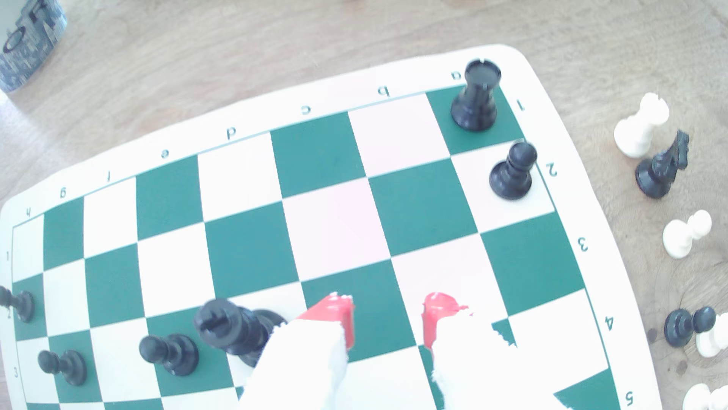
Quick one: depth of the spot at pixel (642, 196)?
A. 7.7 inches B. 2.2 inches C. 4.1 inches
A
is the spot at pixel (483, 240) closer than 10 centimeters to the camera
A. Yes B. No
B
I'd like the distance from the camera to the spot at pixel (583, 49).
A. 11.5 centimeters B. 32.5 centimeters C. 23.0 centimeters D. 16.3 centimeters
C
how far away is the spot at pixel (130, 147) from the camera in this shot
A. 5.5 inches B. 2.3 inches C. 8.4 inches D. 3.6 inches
C
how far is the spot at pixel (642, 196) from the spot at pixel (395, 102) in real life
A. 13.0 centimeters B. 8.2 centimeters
A
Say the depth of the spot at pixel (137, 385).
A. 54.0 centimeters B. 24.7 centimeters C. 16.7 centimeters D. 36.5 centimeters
C
